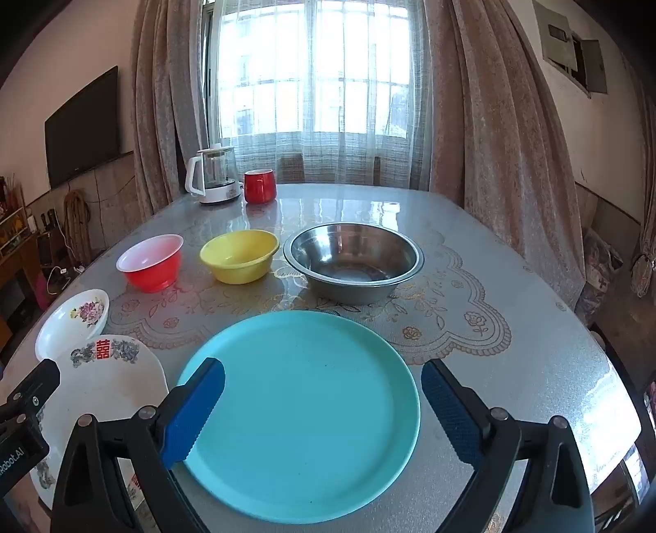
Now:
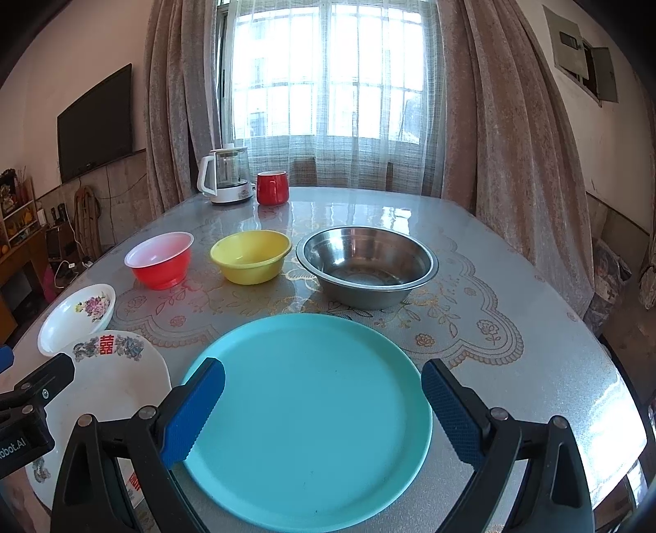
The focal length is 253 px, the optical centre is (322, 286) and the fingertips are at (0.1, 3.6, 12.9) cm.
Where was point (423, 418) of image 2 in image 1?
[411, 410]
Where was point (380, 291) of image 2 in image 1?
[367, 287]
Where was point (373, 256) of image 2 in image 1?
[360, 251]
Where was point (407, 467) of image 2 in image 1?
[397, 457]
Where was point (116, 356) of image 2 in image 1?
[113, 359]
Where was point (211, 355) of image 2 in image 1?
[210, 355]
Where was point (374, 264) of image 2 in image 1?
[361, 259]
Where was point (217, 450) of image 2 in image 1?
[215, 448]
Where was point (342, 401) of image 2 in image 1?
[332, 396]
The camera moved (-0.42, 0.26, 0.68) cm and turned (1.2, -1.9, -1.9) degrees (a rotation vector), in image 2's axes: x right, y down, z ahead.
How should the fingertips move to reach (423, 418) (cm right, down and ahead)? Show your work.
Same point in image 1: (411, 410)
Lens distortion: too large to triangulate
Depth ≈ 16.6 cm
Right of the camera ≈ 7.9 cm
Down from the camera ≈ 10.3 cm
Offset = (right, down, depth) − fingertips = (7.9, 10.3, 16.6) − (0.1, 3.6, 12.9) = (7.8, 6.7, 3.7) cm
If I closed now, would that point be between the fingertips? no
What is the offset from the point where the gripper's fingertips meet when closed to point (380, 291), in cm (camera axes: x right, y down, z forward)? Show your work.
Same point in image 1: (367, 287)
Lens distortion: small
With the camera's turn undone = (367, 287) rotated by (-1.2, 1.9, 1.9) degrees = (376, 294)
Parallax in x = 376 − 380 = -4 px, too small to triangulate
Depth ≈ 24.0 cm
Right of the camera = (x − centre x) × depth ÷ focal length = (380 − 322) × 24.0 ÷ 253 = 5.5 cm
Down from the camera = (y − centre y) × depth ÷ focal length = (291 − 286) × 24.0 ÷ 253 = 0.5 cm
Offset = (right, down, depth) − fingertips = (5.5, 0.5, 24.0) − (0.1, 3.6, 12.9) = (5.4, -3.1, 11.1) cm
If I closed now, would that point be between the fingertips? no
